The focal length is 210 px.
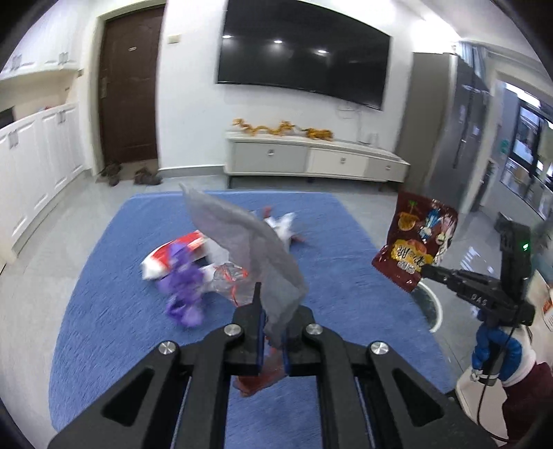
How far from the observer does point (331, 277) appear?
1.204 ft

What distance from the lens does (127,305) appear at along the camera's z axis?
0.855 feet

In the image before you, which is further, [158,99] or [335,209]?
[158,99]

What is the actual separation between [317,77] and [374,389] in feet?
6.35

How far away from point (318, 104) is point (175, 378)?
2.00 meters

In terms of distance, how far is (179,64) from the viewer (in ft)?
3.79

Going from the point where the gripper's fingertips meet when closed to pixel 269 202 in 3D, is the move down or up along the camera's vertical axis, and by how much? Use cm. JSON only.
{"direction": "up", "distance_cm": 11.7}

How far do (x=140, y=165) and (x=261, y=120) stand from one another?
143.7 centimetres

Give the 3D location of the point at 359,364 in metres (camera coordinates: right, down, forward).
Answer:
(0.032, 0.049, 0.064)

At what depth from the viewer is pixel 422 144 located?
5.247 feet

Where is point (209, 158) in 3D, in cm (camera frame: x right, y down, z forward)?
(-56.8, -66.3, 173.6)

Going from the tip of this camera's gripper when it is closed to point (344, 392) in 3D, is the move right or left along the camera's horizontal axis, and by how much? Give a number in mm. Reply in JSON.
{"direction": "right", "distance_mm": 22}

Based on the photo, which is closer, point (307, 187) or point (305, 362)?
point (305, 362)

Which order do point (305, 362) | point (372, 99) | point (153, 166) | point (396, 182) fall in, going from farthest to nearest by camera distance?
point (396, 182)
point (153, 166)
point (372, 99)
point (305, 362)

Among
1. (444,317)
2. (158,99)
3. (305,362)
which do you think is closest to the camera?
(305,362)

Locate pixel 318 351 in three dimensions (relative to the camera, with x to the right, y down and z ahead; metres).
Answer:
(0.018, 0.046, 0.073)

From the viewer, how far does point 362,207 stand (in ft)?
5.33

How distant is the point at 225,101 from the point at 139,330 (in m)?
1.72

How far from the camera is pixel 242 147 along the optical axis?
1.44 metres

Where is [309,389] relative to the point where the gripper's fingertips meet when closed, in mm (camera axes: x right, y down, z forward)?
(44, 157, 76)

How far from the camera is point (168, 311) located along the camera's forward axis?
244 mm

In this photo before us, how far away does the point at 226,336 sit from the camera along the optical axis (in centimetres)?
7.5

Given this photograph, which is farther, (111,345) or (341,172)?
(341,172)

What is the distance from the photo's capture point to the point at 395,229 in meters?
0.24

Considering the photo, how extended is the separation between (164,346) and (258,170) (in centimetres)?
162.0

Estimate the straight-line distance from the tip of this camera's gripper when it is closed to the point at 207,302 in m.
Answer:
0.21

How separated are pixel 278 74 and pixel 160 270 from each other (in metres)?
1.69
